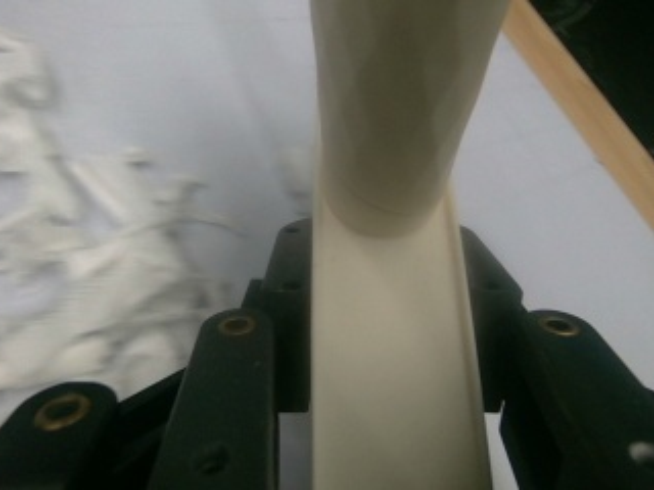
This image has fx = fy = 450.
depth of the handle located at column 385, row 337 Estimated at 76 millimetres.
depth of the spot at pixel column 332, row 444 Estimated at 67 millimetres.
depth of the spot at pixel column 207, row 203 Estimated at 152 millimetres.
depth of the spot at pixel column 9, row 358 Estimated at 113 millimetres.
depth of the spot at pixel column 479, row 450 Estimated at 66 millimetres.
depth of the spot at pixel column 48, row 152 Estimated at 140 millimetres.
